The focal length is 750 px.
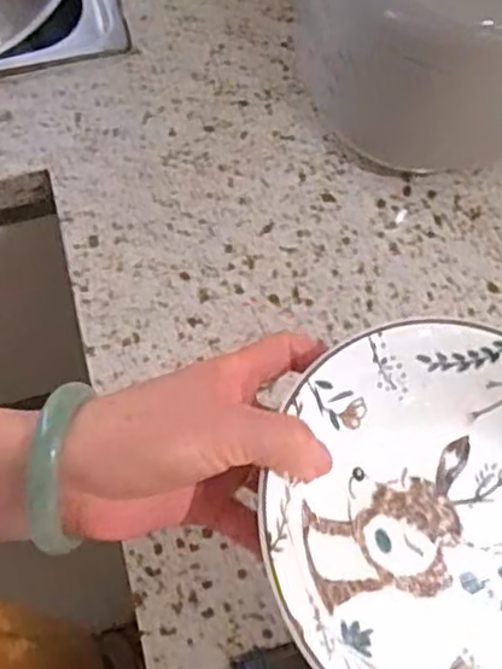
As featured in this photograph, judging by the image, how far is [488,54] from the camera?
537 mm

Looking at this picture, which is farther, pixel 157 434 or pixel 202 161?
pixel 202 161

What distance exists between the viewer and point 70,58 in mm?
698

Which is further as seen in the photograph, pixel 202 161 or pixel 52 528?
pixel 202 161

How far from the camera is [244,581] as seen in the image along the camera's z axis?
0.563m

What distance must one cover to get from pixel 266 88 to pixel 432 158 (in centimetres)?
17.7

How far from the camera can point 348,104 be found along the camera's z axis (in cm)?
60.4

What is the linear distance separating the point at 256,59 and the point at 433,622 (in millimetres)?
538

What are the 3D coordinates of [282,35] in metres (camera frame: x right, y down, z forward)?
(0.032, -0.298, 0.723)

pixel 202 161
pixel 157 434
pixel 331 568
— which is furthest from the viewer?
pixel 202 161

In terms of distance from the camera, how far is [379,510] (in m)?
0.364

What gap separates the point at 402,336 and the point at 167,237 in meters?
0.332

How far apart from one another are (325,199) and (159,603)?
13.89 inches

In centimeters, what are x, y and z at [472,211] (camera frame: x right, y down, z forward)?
(19.9, -11.2, 66.8)

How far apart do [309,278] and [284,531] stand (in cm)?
35.0

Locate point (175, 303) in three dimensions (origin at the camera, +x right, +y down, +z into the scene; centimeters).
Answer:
(-6.2, -2.8, 62.8)

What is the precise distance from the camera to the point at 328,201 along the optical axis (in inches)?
26.24

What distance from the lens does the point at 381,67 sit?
1.868 ft

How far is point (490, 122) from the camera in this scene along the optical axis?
59.0cm

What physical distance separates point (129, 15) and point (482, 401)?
0.538 meters

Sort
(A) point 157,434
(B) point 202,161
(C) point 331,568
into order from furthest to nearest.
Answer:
(B) point 202,161, (C) point 331,568, (A) point 157,434

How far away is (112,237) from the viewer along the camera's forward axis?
2.110 feet
